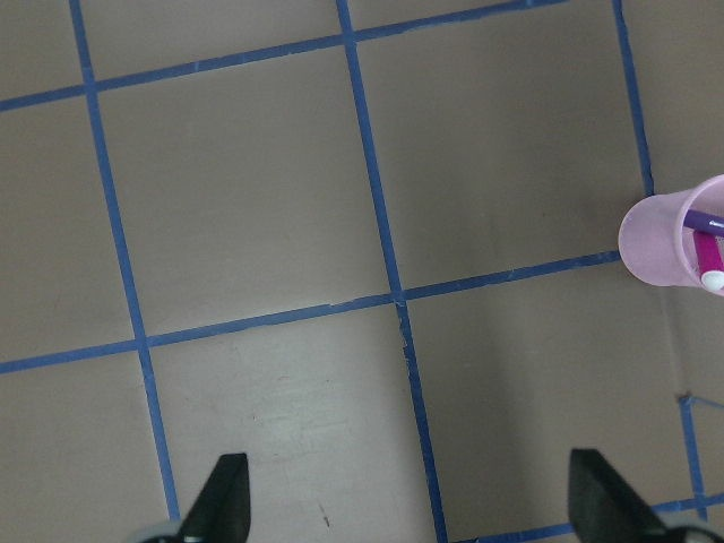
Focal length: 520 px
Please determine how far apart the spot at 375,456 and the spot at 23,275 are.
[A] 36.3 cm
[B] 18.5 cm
A

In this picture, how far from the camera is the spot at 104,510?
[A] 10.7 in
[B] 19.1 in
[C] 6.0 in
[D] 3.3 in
B

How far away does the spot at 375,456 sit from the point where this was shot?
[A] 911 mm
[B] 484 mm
B

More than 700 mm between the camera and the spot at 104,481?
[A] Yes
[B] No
B

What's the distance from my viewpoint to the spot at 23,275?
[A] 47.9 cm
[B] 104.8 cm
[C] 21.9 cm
A

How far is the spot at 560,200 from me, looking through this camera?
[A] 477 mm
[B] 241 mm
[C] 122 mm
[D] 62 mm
A

